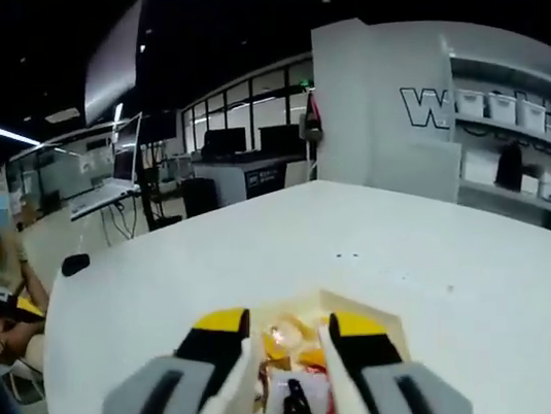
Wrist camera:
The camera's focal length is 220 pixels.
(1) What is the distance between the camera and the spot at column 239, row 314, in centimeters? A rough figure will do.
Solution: 10 centimeters
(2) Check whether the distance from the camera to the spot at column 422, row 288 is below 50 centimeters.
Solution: Yes
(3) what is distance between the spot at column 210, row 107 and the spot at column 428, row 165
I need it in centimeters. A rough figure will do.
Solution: 509 centimeters
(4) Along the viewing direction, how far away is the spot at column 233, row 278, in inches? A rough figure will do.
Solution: 14 inches
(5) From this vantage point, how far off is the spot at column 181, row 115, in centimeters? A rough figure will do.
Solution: 501 centimeters
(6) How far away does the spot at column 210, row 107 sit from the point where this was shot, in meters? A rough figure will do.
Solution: 4.72 meters
